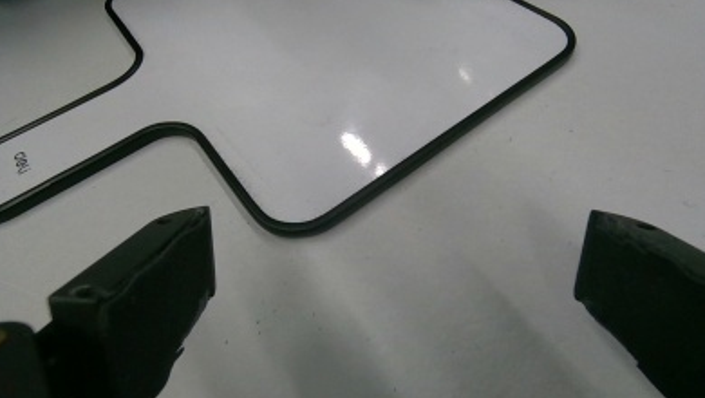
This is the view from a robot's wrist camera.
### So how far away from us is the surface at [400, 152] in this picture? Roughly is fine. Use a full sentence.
In camera coordinates, the surface at [400, 152] has a depth of 15 centimetres.

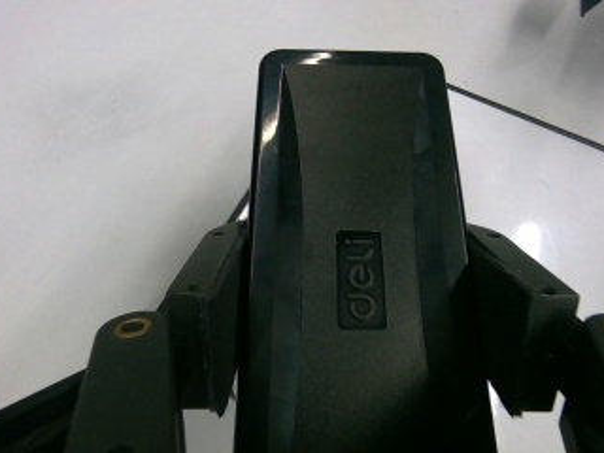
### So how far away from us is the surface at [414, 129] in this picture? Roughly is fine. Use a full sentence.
In camera coordinates, the surface at [414, 129] has a depth of 9 centimetres.

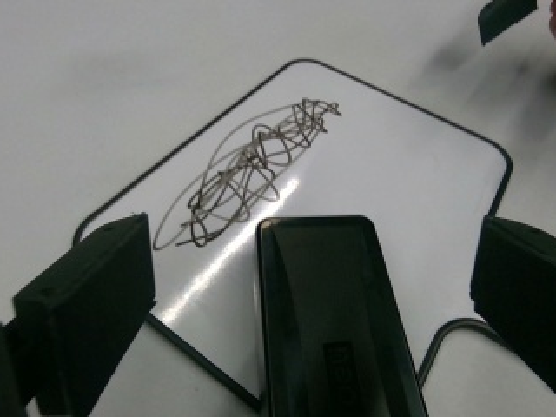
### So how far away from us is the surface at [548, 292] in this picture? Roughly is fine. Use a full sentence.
In camera coordinates, the surface at [548, 292] has a depth of 8 centimetres.

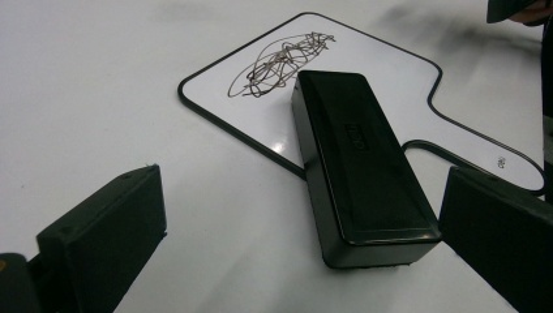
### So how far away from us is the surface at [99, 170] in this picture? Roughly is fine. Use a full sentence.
In camera coordinates, the surface at [99, 170] has a depth of 16 centimetres.

